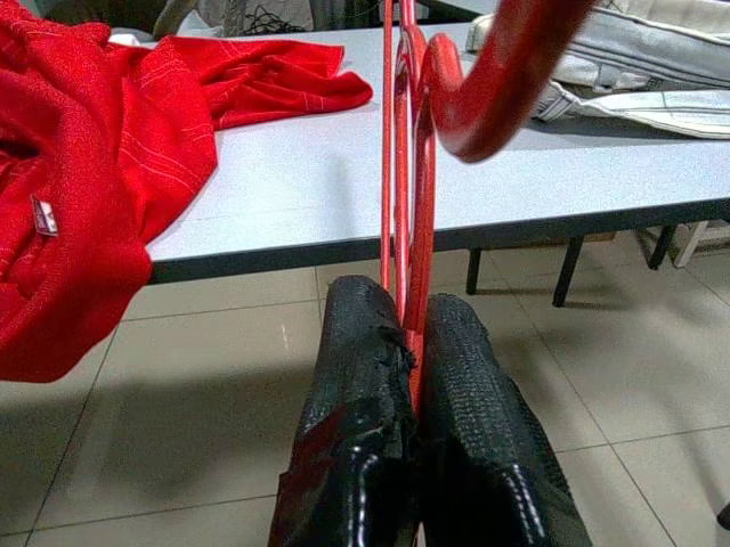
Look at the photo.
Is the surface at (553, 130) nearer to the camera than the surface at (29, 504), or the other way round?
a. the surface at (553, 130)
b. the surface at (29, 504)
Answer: a. the surface at (553, 130)
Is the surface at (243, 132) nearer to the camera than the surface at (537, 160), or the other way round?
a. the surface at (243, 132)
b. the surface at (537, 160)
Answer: b. the surface at (537, 160)
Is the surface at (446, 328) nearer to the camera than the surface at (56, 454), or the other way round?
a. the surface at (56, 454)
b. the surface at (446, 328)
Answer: b. the surface at (446, 328)
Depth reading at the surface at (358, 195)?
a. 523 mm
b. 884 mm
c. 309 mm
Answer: c. 309 mm
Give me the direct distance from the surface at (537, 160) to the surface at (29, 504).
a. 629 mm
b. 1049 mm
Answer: b. 1049 mm
